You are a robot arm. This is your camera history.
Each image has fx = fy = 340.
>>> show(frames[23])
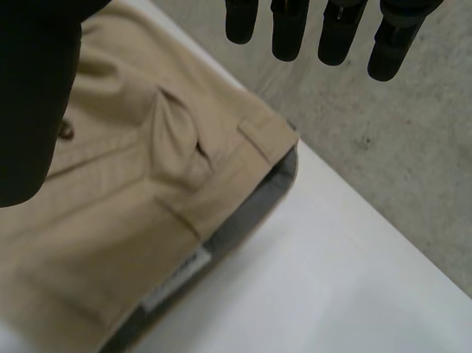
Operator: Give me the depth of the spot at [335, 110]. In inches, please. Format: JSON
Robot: {"result_in": 23.6}
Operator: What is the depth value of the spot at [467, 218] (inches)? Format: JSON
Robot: {"result_in": 21.1}
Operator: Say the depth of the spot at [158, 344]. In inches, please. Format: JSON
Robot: {"result_in": 7.9}
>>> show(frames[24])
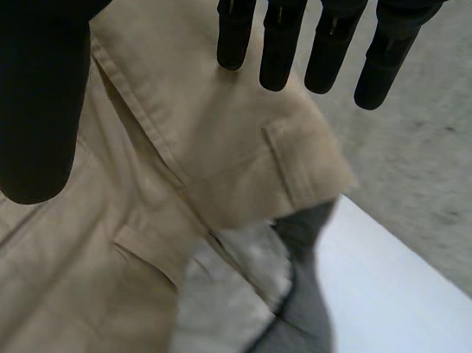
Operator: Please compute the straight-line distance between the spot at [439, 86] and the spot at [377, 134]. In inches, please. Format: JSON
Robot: {"result_in": 4.0}
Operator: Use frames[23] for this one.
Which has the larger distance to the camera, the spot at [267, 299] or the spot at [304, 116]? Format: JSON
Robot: {"result": "spot at [304, 116]"}
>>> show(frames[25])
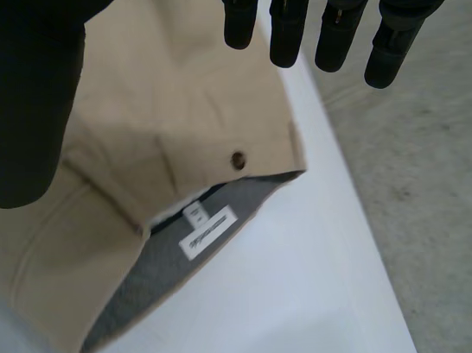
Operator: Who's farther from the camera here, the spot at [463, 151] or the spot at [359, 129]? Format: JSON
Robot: {"result": "spot at [359, 129]"}
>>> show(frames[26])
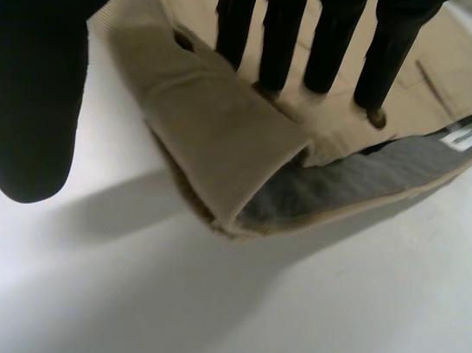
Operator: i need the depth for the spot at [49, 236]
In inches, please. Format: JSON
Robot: {"result_in": 5.2}
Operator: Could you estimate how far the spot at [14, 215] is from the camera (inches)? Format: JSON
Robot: {"result_in": 5.3}
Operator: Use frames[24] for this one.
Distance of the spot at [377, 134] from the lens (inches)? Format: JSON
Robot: {"result_in": 21.0}
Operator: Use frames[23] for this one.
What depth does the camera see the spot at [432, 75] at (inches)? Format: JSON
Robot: {"result_in": 20.4}
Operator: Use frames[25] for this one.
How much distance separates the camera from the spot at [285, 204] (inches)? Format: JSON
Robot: {"result_in": 16.4}
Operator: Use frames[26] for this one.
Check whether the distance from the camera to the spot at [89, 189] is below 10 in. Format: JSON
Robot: {"result": true}
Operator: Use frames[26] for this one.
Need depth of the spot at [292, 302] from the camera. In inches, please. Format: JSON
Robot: {"result_in": 5.8}
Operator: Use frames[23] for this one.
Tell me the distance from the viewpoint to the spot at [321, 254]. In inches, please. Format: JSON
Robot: {"result_in": 14.7}
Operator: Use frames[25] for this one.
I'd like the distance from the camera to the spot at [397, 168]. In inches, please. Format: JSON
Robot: {"result_in": 22.9}
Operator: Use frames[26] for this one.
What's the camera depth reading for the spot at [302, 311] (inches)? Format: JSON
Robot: {"result_in": 5.7}
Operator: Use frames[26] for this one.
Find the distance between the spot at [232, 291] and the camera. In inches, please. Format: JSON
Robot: {"result_in": 5.6}
